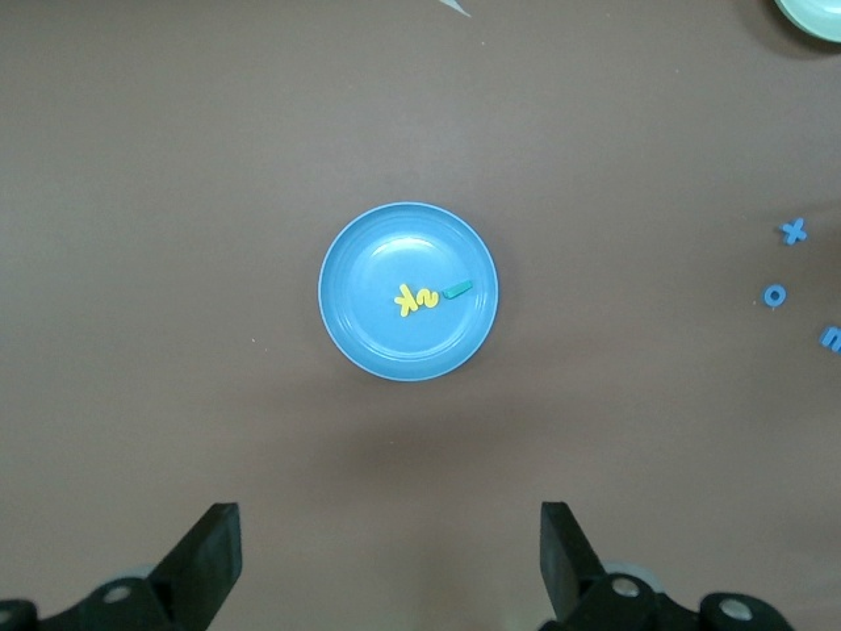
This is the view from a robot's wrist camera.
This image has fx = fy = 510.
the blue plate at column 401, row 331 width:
19.7cm.
